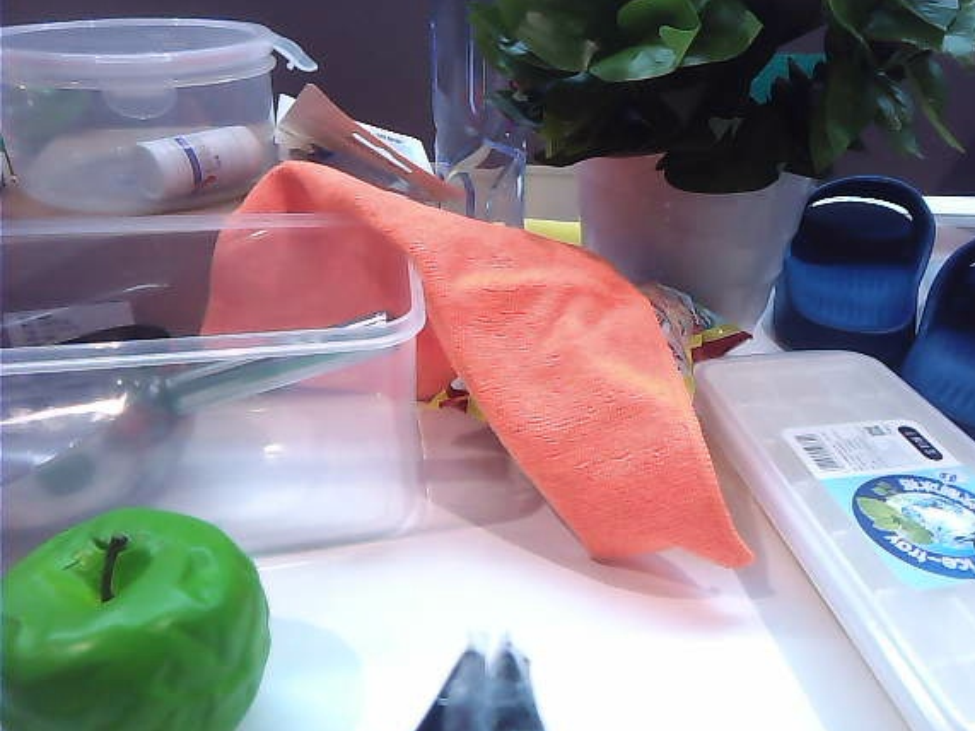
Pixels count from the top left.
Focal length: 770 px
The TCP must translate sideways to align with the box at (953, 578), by fifteen centimetres to the right.
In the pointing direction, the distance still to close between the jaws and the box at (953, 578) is fourteen centimetres.
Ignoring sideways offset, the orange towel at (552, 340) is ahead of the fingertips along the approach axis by twenty-three centimetres.
